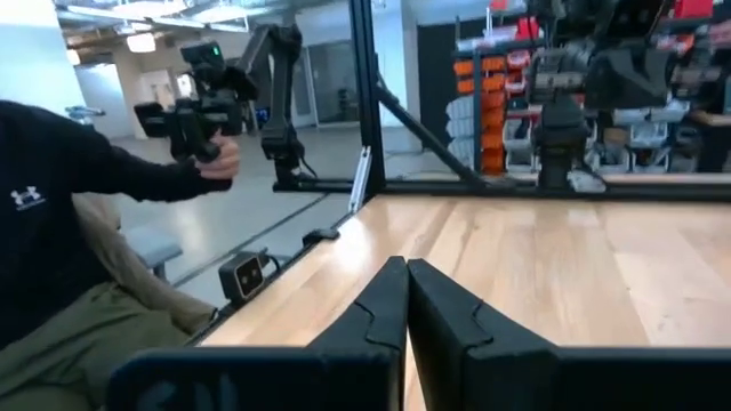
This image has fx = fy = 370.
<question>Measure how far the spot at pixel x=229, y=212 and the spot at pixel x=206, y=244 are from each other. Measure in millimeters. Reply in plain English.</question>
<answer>The segment joining the spot at pixel x=229, y=212 and the spot at pixel x=206, y=244 has a length of 655 mm.</answer>
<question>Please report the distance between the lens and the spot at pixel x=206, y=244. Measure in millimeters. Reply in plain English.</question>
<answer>The camera is separated from the spot at pixel x=206, y=244 by 2562 mm.</answer>
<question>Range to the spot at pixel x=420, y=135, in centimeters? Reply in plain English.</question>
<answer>The spot at pixel x=420, y=135 appears at a camera distance of 76.2 cm.</answer>
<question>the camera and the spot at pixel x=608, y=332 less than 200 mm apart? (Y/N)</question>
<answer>N</answer>
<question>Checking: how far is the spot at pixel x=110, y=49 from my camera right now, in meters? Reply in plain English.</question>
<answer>In camera coordinates, the spot at pixel x=110, y=49 has a depth of 3.590 m.</answer>
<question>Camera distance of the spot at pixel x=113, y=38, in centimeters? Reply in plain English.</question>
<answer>From the lens, the spot at pixel x=113, y=38 is about 359.4 cm away.</answer>
